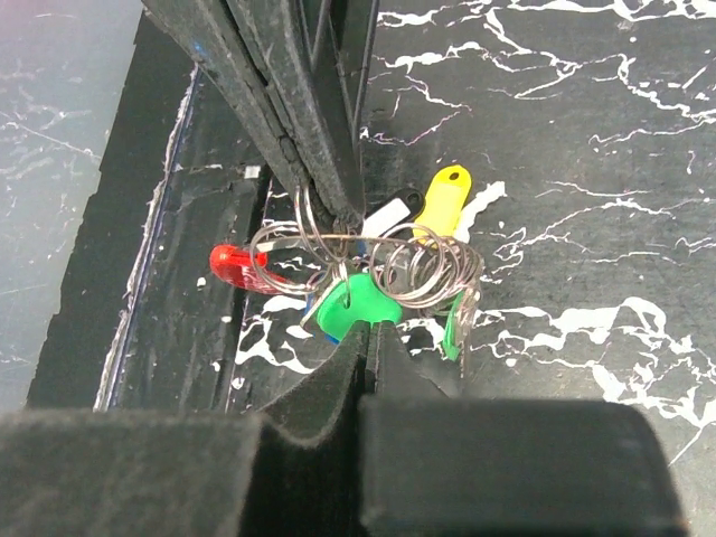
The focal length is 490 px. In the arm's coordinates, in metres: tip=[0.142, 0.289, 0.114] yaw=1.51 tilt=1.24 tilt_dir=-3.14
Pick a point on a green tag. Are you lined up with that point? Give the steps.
Green tag: at (370, 307)
Going straight down, the gripper lands at: (371, 330)
Offset right in the image ≈ 0.004 m
Offset up in the image ≈ 0.003 m
Image right, in the arm's axes = (cos(yaw), sin(yaw)) = (cos(1.51), sin(1.51)) = (0.061, 0.998)
Image up, in the arm's axes = (-sin(yaw), cos(yaw)) = (-0.998, 0.061)
Move = offset right * image right + offset up * image up = 0.004 * (0.061, 0.998) + 0.003 * (-0.998, 0.061) = (-0.003, 0.004) m
Goal = tip + move = (0.142, 0.289) + (-0.003, 0.004) = (0.139, 0.293) m
Distance to move = sqrt((-0.003)^2 + 0.004^2) = 0.005 m
Lined up (within 0.02 m)? 0.005 < 0.02, so yes
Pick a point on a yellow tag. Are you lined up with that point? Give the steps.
Yellow tag: at (450, 185)
Going straight down, the gripper lands at: (371, 330)
Offset right in the image ≈ 0.023 m
Offset up in the image ≈ 0.102 m
Image right, in the arm's axes = (cos(yaw), sin(yaw)) = (cos(1.51), sin(1.51)) = (0.061, 0.998)
Image up, in the arm's axes = (-sin(yaw), cos(yaw)) = (-0.998, 0.061)
Move = offset right * image right + offset up * image up = 0.023 * (0.061, 0.998) + 0.102 * (-0.998, 0.061) = (-0.100, 0.029) m
Goal = tip + move = (0.142, 0.289) + (-0.100, 0.029) = (0.042, 0.318) m
Distance to move = sqrt((-0.100)^2 + 0.029^2) = 0.104 m
Lined up (within 0.02 m)? 0.104 >= 0.02, so no
